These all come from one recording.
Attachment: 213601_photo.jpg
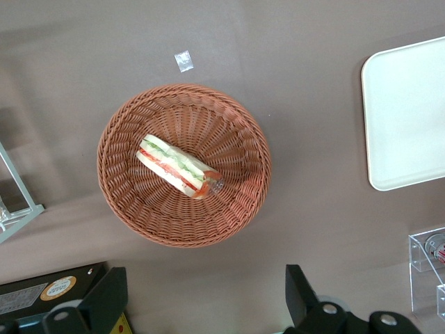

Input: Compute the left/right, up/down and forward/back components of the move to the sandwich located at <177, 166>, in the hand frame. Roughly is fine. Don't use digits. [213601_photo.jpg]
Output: Left: six centimetres, up: two centimetres, forward: twenty-five centimetres
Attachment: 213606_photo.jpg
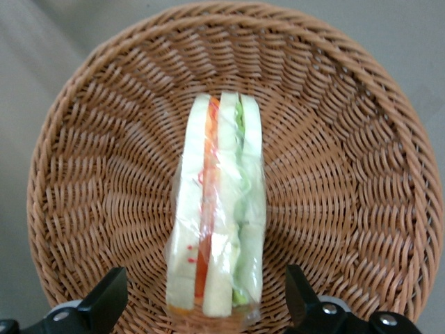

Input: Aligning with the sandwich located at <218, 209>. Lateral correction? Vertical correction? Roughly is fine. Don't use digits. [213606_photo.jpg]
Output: Right: one centimetre, up: four centimetres
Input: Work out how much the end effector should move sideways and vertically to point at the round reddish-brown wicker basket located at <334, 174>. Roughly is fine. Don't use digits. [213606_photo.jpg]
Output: Right: ten centimetres, up: four centimetres
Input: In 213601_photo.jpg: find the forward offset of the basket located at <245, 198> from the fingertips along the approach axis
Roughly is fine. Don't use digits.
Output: Thirty-four centimetres
